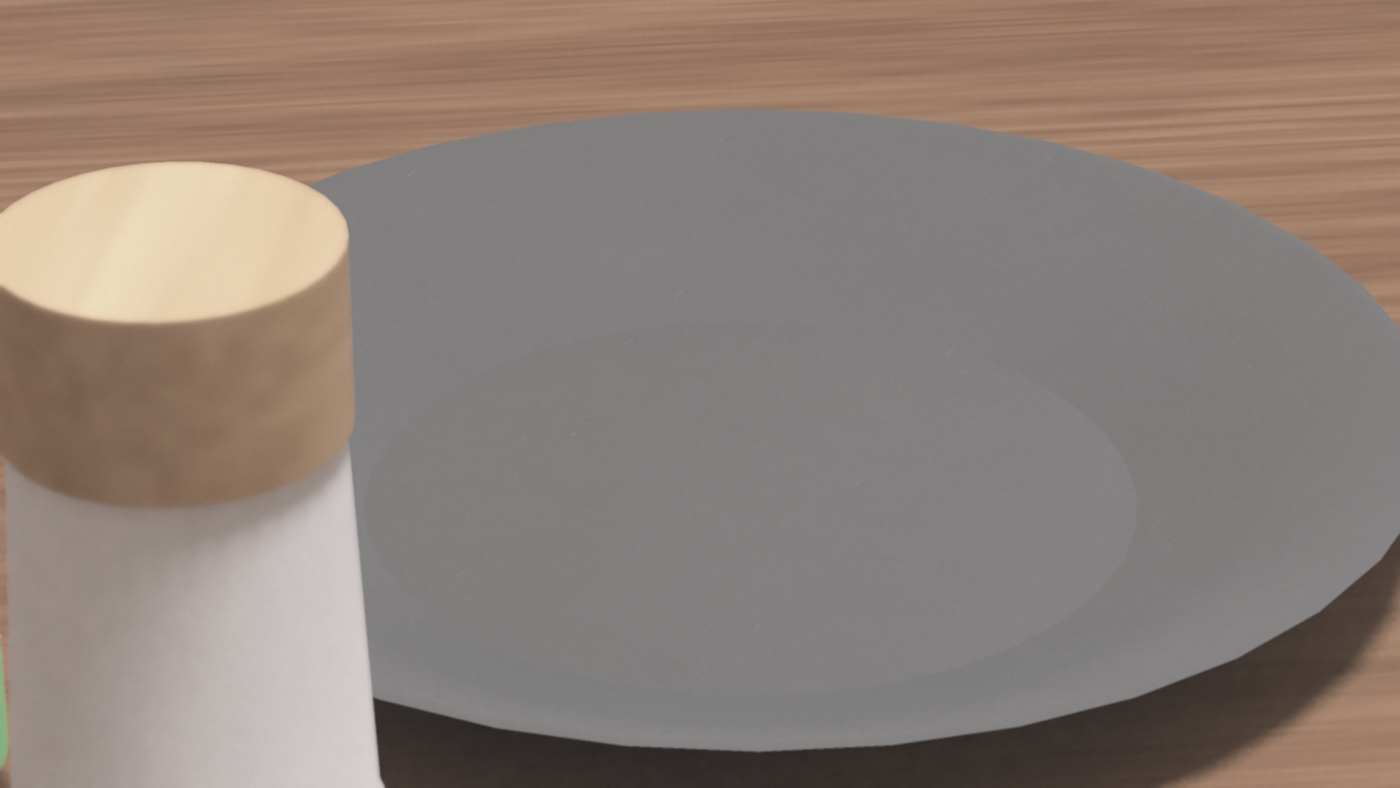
What is the distance between the camera and the plate at (838,428), in centimeters? Leave out the unit.
88.2

At what distance from the camera does the surface at (400,281) appear, in centimeters? Leave out the unit.
91.1

Which of these two is further from the camera: the surface at (373,635), the surface at (231,680)?
surface at (373,635)

depth of the surface at (778,507)
Use centimeters. Leave out the unit.
85.8

Please tell me the depth of the surface at (1089,228) as seen from the camera. Use centimeters. Leave out the unit.
92.0

How far is the surface at (1312,373) from where the picture was taken, in centimeters? Leave out the unit.
87.1

How far away does the surface at (934,387) sit from the point where this was shot, in centimeters? Leave out the unit.
89.5

How far off is the plate at (838,428) from the surface at (1312,373), in centimeters? Leave out the unit.
8.0

